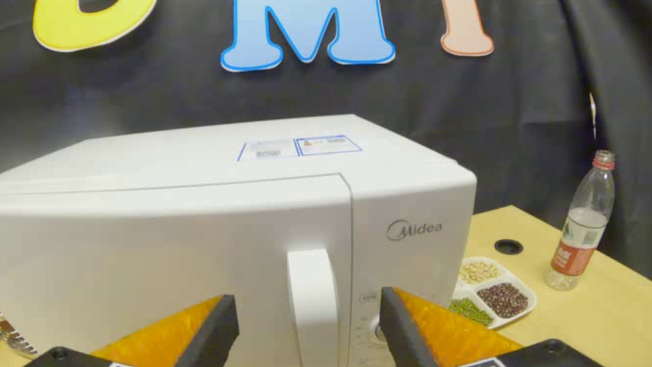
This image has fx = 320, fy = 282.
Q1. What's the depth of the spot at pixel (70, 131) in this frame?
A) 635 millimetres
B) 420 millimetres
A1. B)

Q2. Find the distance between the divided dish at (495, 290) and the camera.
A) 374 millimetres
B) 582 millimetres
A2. A)

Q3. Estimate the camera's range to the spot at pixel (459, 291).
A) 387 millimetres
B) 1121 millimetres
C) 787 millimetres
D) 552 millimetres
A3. A)

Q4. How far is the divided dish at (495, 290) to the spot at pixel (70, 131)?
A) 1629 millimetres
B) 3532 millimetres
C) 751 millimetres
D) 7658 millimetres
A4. C)

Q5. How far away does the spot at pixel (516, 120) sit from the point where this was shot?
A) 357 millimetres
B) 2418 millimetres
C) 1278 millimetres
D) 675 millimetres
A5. D)

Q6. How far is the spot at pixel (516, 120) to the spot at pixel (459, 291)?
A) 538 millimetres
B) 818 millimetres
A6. A)

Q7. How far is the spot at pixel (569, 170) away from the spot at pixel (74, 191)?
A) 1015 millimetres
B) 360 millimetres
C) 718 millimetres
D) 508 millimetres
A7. A)

